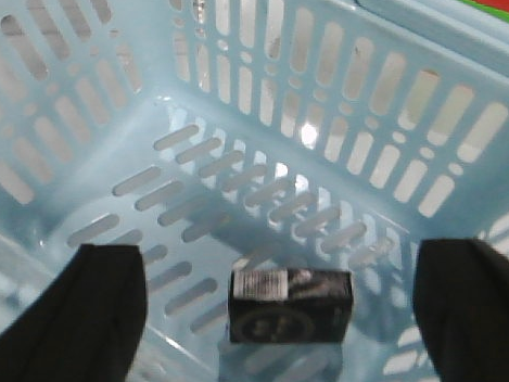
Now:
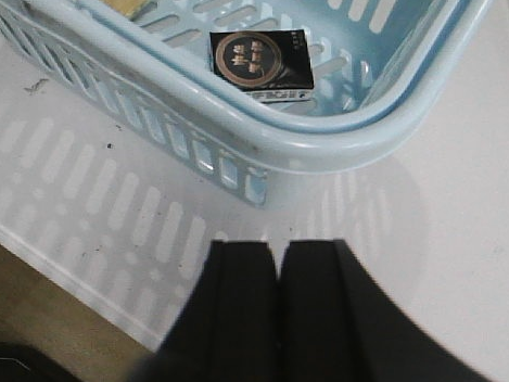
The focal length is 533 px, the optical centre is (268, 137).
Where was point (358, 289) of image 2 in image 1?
on the gripper
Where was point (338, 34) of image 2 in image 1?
[382, 210]
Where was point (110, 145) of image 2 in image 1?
hidden
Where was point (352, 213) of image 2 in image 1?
out of view
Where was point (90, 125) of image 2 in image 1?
hidden
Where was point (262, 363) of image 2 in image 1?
on the gripper
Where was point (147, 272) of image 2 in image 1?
out of view
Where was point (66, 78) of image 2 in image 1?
hidden
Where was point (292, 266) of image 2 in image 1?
on the gripper
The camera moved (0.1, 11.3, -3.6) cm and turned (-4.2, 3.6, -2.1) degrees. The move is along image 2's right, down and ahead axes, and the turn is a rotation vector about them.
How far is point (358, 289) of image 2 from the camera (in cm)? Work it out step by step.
Match in image 1: it moves with the camera, so can't triangulate
Depth ≈ 9.0 cm
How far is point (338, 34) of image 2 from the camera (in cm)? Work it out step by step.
Match in image 1: (382, 210)
Lens distortion: small
Without the rotation = (382, 210) rotated by (4.2, -3.6, 2.1) degrees = (345, 173)
Parallax in y = 173 − 34 = 139 px
Pixels from centre = 173 − 137 = 36 px
Depth = (focal length × move down − pixels from centre × move ahead) / parallax = (533 × 11.3 − 36 × (-3.6)) / 139 = (6022.9 − (-129.6)) / 139 = 6152.5 / 139 = 44.3 cm
